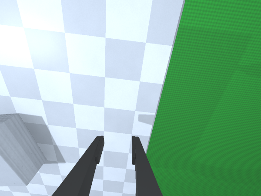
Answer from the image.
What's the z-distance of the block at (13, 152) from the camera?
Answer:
123 mm
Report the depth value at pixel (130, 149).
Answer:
150 mm
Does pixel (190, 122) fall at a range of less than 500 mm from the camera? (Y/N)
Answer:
N
